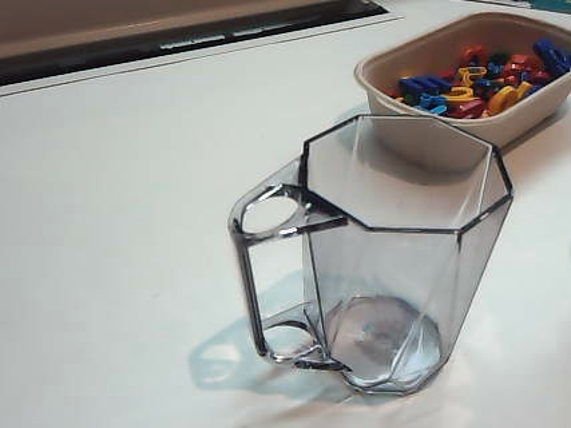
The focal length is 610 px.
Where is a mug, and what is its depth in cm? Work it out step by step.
Location: (399, 199)
Opposite edges: (307, 368), (407, 117)
Span in the image = √((407 − 307)² + (368 − 117)²) = 270 px
True span ≈ 11.5 cm
Depth = focal length × true span ÷ span in the image = 610 × 11.5 ÷ 270 = 26.0 cm
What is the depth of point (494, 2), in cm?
64.6
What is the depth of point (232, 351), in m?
0.288
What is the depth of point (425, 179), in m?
0.262
